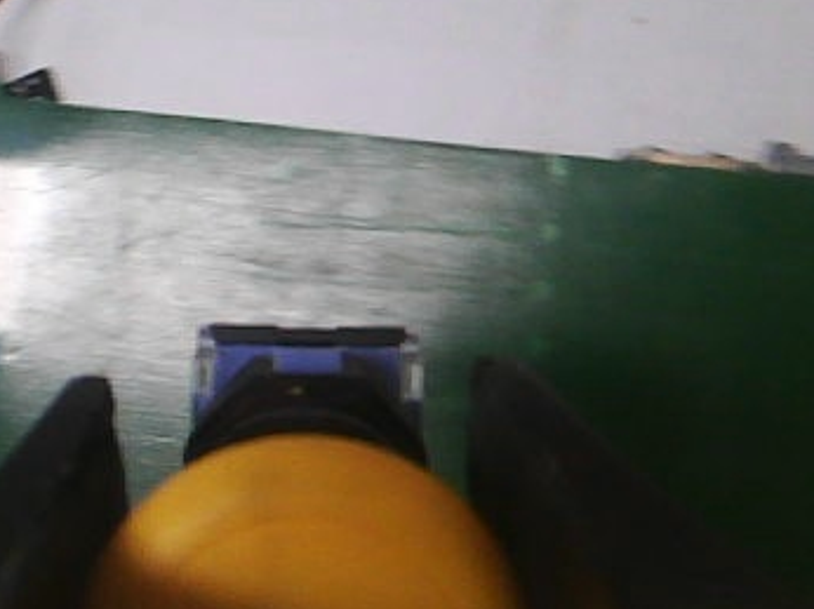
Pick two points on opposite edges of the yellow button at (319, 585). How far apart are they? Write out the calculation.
Real size: about 2.7 cm
Edge pixels: (95, 585), (514, 585)
Apparent size = 514 - 95 = 419 px
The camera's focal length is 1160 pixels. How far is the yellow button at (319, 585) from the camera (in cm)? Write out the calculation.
Depth = focal length * real size / apparent size = 1160 * 2.7 / 419 = 7.5 cm
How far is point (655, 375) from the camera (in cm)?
28.3
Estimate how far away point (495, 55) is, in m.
0.37
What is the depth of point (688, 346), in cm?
28.3
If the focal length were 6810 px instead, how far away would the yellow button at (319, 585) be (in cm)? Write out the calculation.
Depth = focal length * real size / apparent size = 6810 * 2.7 / 419 = 43.9 cm
